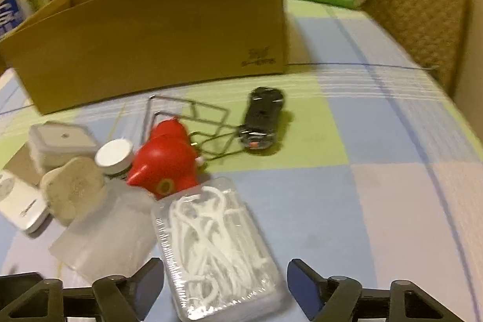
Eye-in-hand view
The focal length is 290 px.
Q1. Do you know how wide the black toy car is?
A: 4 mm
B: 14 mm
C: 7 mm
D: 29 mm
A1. D

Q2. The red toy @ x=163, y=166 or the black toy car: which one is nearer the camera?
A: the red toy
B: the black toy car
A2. A

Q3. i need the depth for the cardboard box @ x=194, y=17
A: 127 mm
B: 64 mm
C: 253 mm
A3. C

